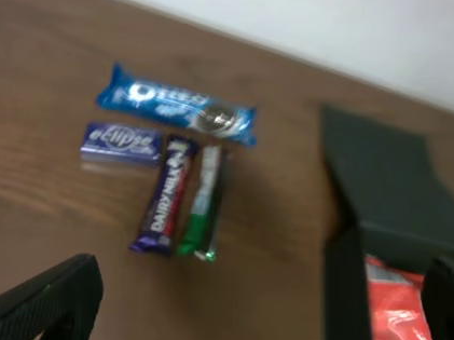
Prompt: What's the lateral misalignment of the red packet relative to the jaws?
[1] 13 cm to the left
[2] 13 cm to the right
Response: 2

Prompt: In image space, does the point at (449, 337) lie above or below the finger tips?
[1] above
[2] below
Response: 2

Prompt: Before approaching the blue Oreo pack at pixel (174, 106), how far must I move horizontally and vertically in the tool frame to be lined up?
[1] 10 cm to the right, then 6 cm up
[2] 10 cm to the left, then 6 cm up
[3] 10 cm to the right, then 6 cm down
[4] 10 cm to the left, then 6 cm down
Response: 4

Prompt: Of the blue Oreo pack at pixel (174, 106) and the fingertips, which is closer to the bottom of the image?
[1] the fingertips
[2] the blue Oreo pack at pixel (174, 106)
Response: 1

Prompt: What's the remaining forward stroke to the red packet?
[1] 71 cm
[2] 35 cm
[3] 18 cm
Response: 3

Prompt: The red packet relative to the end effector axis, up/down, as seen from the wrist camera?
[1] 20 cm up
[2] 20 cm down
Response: 2

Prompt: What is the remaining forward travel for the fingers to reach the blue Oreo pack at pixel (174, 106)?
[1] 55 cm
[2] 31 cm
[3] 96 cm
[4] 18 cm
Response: 2

